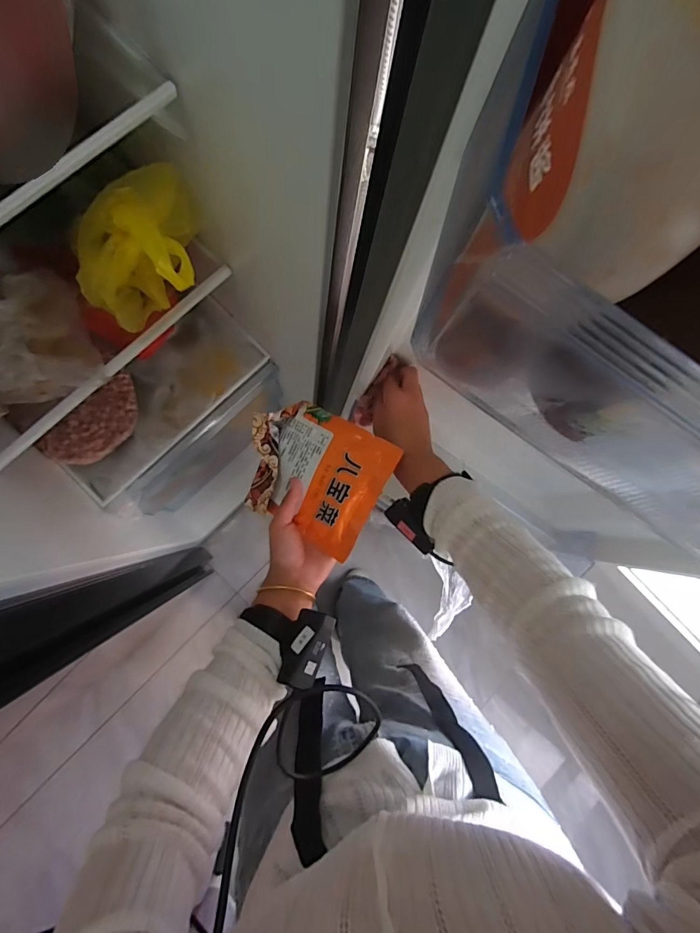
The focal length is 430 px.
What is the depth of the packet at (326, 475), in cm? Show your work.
Edge pixels: (252, 426), (381, 494)
Physical size ≈ 16.3 cm
Size in the image = sqrt((381 - 252)^2 + (494 - 426)^2) = 146 px
Distance = focal length * physical size / size in the image = 430 * 16.3 / 146 = 48.0 cm
